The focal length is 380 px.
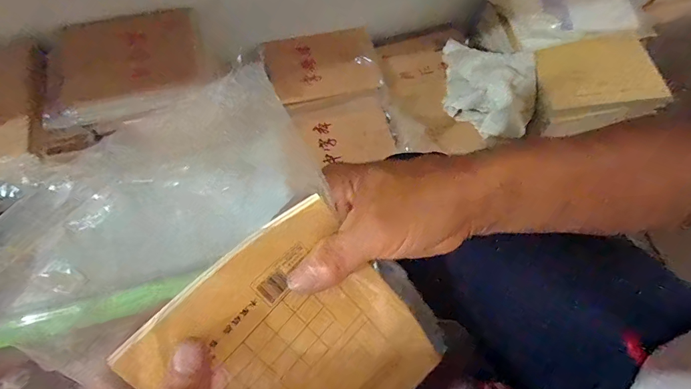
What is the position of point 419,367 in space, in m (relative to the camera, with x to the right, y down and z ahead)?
(0.054, 0.126, 0.274)

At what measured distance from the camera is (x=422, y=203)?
0.193 metres

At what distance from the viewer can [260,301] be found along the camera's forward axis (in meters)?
0.206

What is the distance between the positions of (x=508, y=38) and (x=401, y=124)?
236 millimetres

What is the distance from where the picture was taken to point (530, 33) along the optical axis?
0.613 meters

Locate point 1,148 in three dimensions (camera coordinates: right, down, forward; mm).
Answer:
(-434, -58, 474)

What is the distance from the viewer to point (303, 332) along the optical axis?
0.704 feet

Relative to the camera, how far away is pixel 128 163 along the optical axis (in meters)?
0.612

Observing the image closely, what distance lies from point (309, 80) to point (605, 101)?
47.0 cm

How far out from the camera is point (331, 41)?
0.664m

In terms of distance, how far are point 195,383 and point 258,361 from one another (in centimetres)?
3.8

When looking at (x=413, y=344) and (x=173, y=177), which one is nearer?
(x=413, y=344)

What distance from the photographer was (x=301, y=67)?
2.135ft

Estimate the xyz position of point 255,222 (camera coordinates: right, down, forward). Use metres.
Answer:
(-0.168, 0.053, 0.704)

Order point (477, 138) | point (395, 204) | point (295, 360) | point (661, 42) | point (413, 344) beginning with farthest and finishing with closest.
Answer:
point (661, 42), point (477, 138), point (413, 344), point (295, 360), point (395, 204)

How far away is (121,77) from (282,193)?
31.2cm

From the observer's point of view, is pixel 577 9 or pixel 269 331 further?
pixel 577 9

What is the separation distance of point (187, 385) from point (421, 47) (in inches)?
27.16

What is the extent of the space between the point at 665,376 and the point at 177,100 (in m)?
0.658

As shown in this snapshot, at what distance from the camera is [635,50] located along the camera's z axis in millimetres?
598

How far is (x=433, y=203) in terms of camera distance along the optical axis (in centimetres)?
19.5

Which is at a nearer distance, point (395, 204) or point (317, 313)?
point (395, 204)

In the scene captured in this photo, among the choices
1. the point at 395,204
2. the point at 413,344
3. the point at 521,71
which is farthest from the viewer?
the point at 521,71
